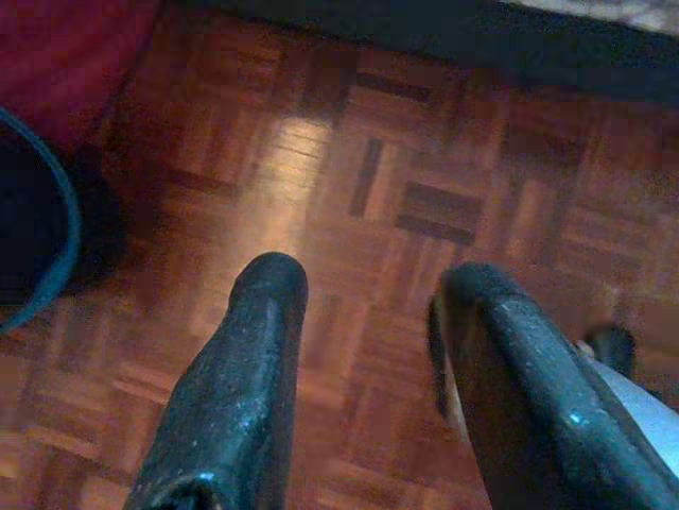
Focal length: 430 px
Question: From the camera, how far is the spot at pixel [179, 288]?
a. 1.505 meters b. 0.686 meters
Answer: b

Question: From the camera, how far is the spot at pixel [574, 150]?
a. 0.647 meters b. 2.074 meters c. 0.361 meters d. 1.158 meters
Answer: a

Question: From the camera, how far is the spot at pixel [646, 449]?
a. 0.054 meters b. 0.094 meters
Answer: a

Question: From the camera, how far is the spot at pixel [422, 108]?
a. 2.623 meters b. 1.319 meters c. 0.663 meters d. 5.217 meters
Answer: c

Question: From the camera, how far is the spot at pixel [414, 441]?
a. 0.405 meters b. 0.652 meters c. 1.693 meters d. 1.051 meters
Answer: b

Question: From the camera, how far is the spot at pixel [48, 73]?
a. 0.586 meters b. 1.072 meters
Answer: a

